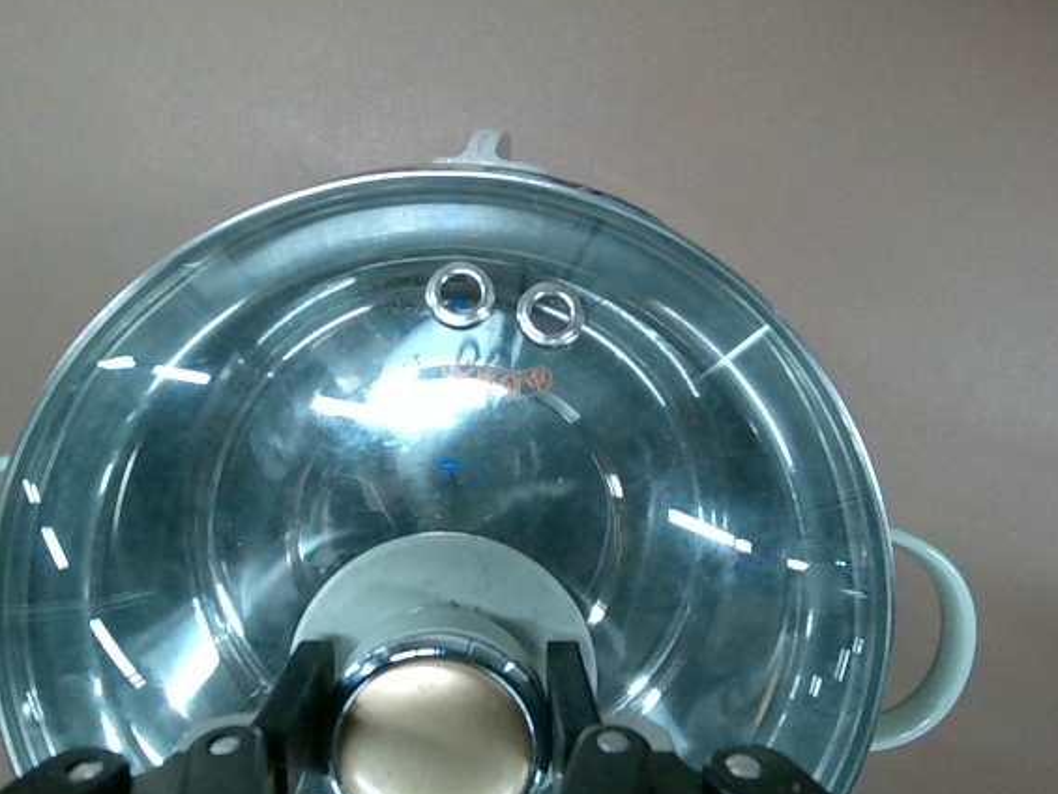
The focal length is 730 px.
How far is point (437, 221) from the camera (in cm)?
17.5
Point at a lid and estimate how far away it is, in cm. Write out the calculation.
Location: (491, 354)
Edge pixels: (13, 459), (874, 487)
Size in pixels = sqrt((874 - 13)**2 + (487 - 459)**2) = 861 px
Real size ~ 21.7 cm
Distance = focal length * real size / size in pixels = 730 * 21.7 / 861 = 18.4 cm
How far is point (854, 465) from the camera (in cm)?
18.1
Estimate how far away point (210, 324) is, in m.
0.181
